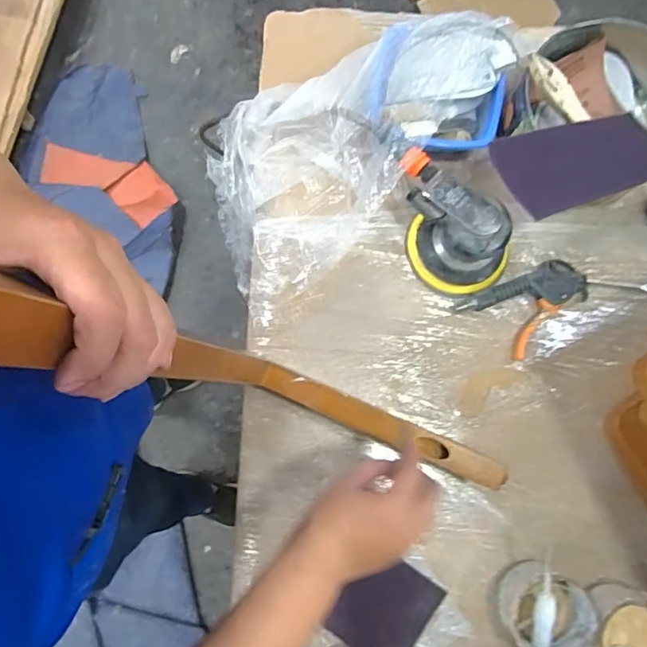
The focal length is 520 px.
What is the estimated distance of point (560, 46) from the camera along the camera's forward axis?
62.6cm

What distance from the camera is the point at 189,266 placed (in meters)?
1.340

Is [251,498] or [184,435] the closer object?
[251,498]

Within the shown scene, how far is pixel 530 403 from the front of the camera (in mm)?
603

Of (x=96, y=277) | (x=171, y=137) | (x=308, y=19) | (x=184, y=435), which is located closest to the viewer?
(x=96, y=277)

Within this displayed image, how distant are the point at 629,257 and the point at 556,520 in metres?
0.313

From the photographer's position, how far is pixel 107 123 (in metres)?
1.396

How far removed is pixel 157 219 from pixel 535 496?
3.618ft

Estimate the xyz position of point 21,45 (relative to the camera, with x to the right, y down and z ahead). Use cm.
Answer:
(-82.0, -75.2, 135.9)

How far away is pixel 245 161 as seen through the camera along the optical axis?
63.6cm

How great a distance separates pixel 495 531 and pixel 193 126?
4.060 feet

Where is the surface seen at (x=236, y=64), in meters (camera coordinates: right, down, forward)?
(-0.244, -0.720, 1.432)

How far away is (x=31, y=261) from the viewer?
0.672ft

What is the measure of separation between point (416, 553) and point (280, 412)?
0.675 feet

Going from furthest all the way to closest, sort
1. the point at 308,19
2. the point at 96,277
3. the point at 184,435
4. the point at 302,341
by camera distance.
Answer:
the point at 184,435 > the point at 308,19 > the point at 302,341 > the point at 96,277

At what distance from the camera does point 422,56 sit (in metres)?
0.589

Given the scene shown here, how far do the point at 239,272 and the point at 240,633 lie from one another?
15.11 inches

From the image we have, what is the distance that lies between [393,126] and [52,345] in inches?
18.71

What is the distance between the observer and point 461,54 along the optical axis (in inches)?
23.00

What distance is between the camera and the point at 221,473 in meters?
1.243

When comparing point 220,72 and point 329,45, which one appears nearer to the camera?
point 329,45

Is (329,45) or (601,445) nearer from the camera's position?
(601,445)

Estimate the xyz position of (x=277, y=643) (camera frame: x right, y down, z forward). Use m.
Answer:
(-0.032, 0.215, 0.351)
